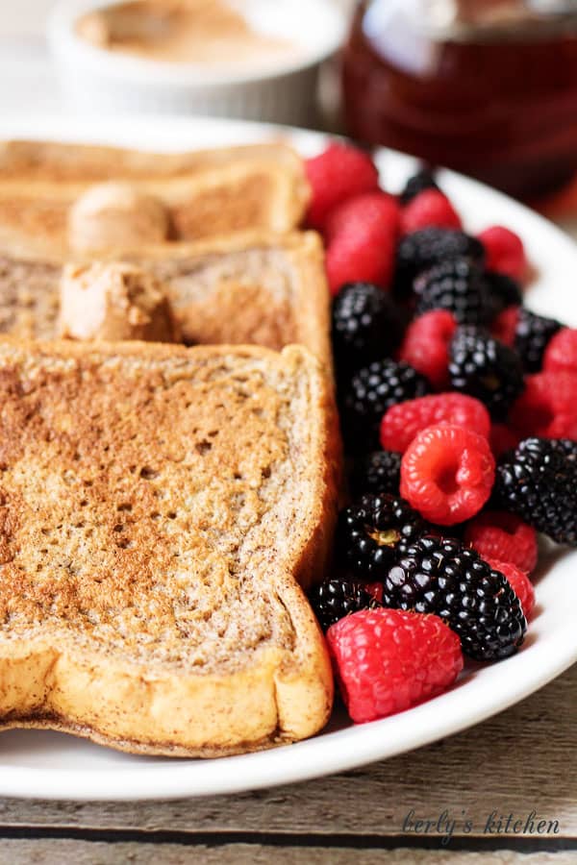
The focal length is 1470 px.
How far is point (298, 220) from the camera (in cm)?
40.0
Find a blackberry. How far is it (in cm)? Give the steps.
Pixel: (458, 596)
Edges: (400, 557), (521, 640)
Size in the image = sqrt((521 - 400)^2 + (640 - 557)^2) = 147 px
Real size ≈ 2.7 cm
Depth = focal length * real size / size in the image = 1470 * 2.7 / 147 = 27.0 cm
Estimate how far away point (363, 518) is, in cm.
29.1
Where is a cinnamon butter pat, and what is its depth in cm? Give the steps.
Pixel: (114, 304)
Edges: (61, 292), (173, 316)
Size in the image = sqrt((173 - 61)^2 + (316 - 292)^2) = 115 px
Real size ≈ 2.6 cm
Depth = focal length * real size / size in the image = 1470 * 2.6 / 115 = 33.2 cm
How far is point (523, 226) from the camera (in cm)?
40.9
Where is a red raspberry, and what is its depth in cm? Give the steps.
Pixel: (391, 660)
Edges: (335, 669), (461, 651)
Size in the image = sqrt((461 - 335)^2 + (669 - 651)^2) = 127 px
Real size ≈ 2.3 cm
Depth = focal length * real size / size in the image = 1470 * 2.3 / 127 = 26.6 cm
